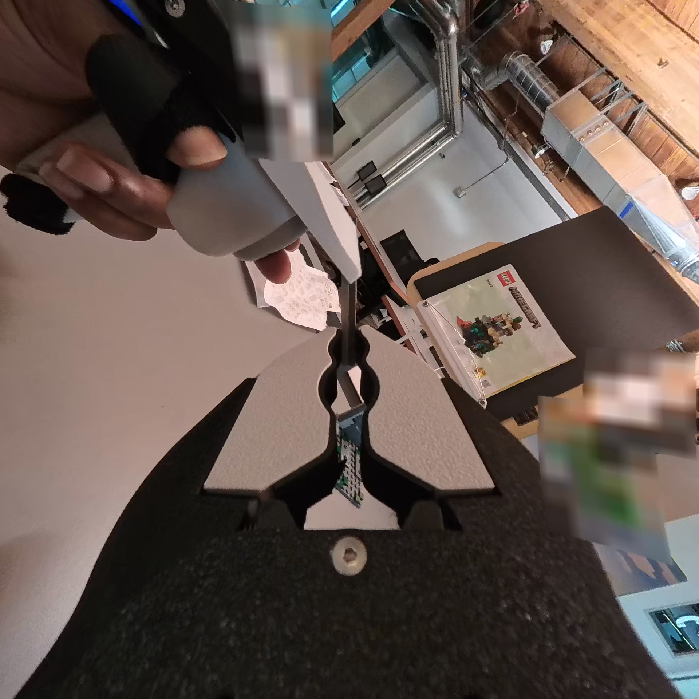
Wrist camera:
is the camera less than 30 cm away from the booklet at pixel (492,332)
Nope
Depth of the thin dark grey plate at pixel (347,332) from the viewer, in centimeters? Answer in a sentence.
Looking through the camera, the thin dark grey plate at pixel (347,332) is about 12.7 cm away.
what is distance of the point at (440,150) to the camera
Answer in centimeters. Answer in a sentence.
The point at (440,150) is at a depth of 472.7 cm.
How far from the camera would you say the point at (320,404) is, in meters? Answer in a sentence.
The range from the camera to the point at (320,404) is 0.086 m.
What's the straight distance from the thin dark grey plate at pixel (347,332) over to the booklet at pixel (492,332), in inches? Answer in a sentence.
A string stretched from the thin dark grey plate at pixel (347,332) to the booklet at pixel (492,332) would measure 18.1 in.
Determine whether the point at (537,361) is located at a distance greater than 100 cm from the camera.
Nope
